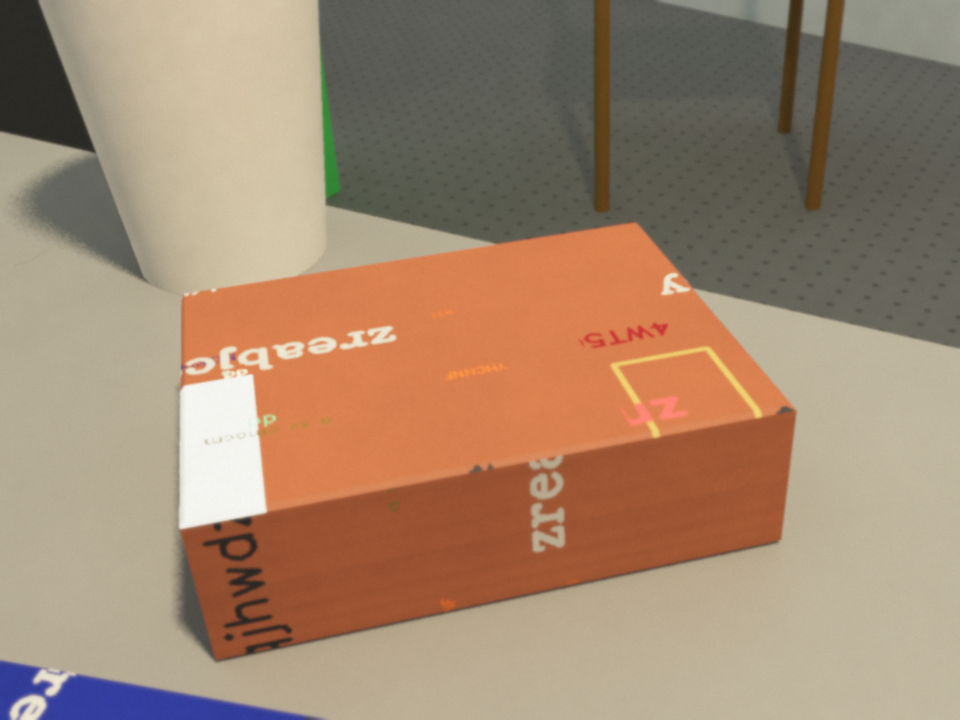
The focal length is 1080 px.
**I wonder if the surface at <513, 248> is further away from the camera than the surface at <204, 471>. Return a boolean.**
True

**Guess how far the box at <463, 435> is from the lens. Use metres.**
About 0.165 metres

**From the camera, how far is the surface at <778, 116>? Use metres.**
About 2.352 metres

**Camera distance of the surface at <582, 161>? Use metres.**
About 2.203 metres

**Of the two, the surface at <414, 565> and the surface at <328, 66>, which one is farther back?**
The surface at <328, 66>

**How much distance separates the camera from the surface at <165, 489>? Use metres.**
About 0.204 metres

